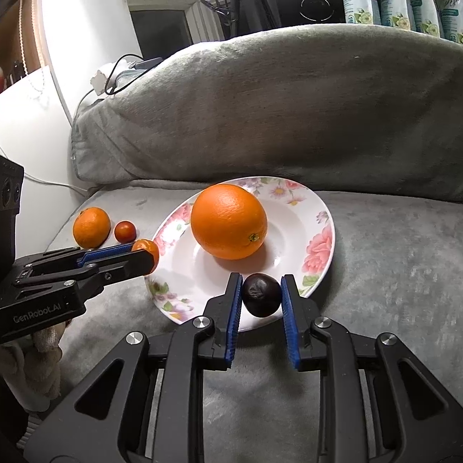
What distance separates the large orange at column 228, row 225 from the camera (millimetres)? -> 165 mm
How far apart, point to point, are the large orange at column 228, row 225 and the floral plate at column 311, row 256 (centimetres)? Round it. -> 7 cm
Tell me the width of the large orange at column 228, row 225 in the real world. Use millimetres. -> 67 mm
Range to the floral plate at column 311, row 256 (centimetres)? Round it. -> 17 cm
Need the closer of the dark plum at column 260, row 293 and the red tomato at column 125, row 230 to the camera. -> the dark plum
